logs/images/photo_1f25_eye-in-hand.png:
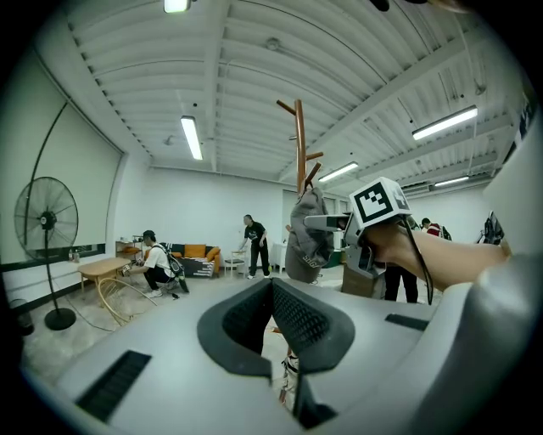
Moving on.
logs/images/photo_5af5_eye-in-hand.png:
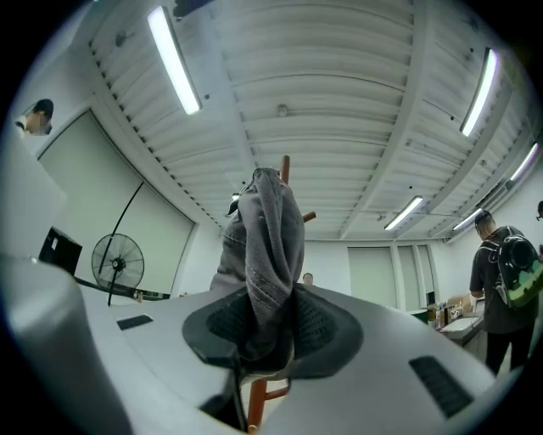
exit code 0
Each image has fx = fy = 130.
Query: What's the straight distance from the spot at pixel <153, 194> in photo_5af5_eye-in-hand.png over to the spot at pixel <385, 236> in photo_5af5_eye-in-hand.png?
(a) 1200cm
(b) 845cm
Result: b
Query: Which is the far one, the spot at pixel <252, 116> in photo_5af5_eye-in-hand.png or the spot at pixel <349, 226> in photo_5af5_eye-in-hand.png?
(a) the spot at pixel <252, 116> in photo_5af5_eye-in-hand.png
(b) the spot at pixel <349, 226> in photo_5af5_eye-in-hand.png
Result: b
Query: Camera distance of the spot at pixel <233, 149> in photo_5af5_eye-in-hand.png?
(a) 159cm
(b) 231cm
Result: b
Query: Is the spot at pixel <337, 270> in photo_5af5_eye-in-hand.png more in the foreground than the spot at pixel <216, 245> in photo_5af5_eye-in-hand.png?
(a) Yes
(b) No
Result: a
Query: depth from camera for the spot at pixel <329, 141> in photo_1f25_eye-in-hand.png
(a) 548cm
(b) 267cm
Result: b
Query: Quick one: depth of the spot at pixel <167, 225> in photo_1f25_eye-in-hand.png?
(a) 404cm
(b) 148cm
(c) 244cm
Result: a
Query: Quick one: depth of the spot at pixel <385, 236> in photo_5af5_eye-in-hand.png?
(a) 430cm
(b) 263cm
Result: a
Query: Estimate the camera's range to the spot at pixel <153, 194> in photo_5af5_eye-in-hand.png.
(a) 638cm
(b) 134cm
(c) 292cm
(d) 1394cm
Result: c
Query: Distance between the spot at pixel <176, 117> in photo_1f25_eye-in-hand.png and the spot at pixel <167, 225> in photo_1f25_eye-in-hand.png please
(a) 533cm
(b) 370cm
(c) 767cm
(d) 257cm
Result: b
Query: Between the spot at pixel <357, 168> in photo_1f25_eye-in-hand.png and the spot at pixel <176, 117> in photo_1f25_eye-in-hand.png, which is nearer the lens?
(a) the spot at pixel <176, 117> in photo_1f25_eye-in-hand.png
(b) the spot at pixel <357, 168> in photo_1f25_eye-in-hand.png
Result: a
